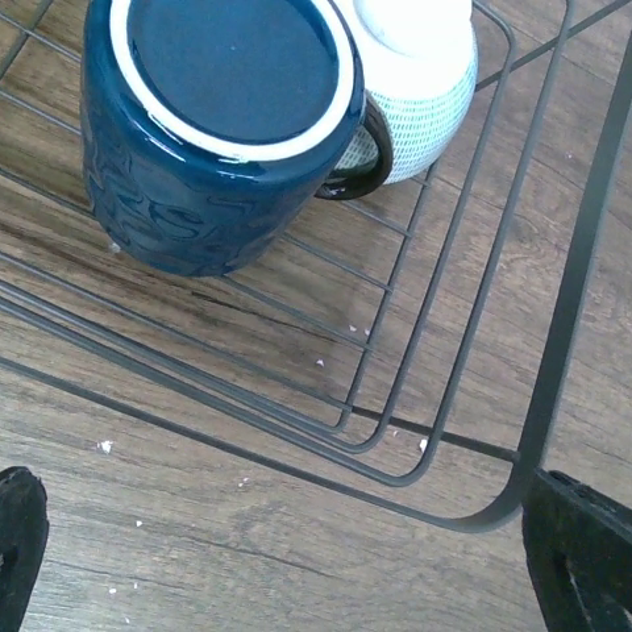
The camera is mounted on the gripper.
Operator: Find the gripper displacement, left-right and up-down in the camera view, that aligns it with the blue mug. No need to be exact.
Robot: left 17 mm, then up 64 mm
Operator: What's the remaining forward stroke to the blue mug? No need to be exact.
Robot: approx. 78 mm
